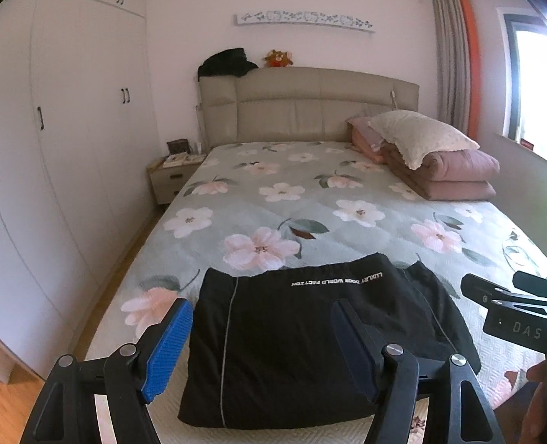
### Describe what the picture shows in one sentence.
A bedroom seen from above a robot's grippers, with a dark garment spread out on a floral-covered bed, pillows and folded bedding on the right, and a white wardrobe on the left.

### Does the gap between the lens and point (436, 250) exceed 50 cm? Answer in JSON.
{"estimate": true}

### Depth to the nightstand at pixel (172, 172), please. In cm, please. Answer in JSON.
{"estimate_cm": 181.0}

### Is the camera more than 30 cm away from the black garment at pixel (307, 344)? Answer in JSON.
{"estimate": true}

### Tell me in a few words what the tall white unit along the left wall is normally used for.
Storing clothes

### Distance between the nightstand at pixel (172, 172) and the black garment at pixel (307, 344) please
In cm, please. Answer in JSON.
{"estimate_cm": 180.4}

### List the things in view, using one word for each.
bed, garment, pillow, headboard, wardrobe, nightstand, curtain, window, toy, gripper

